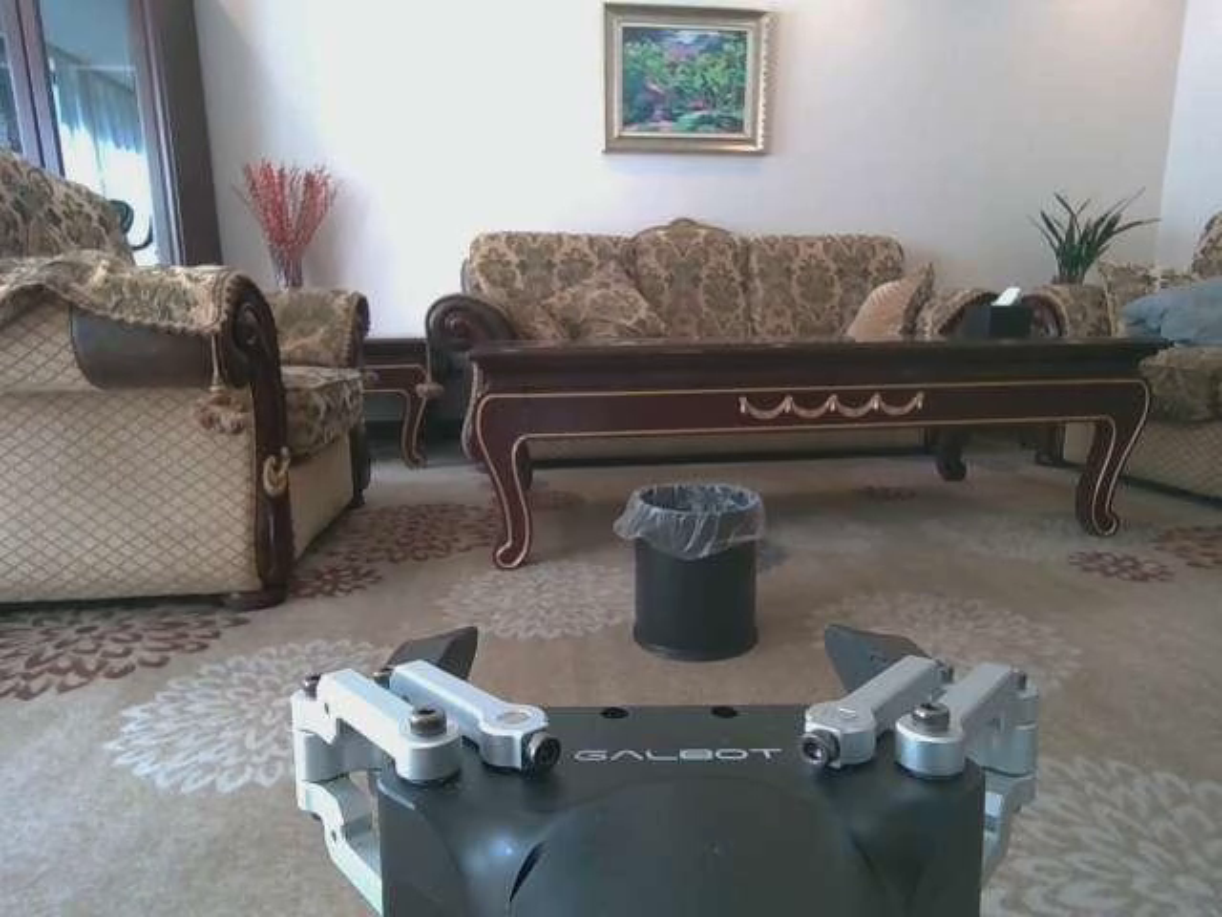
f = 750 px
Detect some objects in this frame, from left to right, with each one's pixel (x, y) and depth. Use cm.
beige patterned armchair: [165, 430], 139.5 cm
wooden side table: [400, 367], 282.8 cm
dark wooden coffee table: [526, 392], 167.5 cm
patterned throw pillow: [529, 323], 290.3 cm
patterned throw pillow: [606, 304], 318.0 cm
framed landscape painting: [678, 79], 352.9 cm
floral patterned sofa: [678, 279], 341.1 cm
black trash can: [695, 543], 120.3 cm
patterned throw pillow: [892, 310], 314.8 cm
black tissue box: [980, 321], 199.3 cm
green potted plant: [1077, 239], 368.1 cm
patterned throw pillow: [1123, 283], 260.8 cm
floral patterned sofa: [1180, 444], 224.3 cm
blue-gray cushion: [1192, 314], 229.3 cm

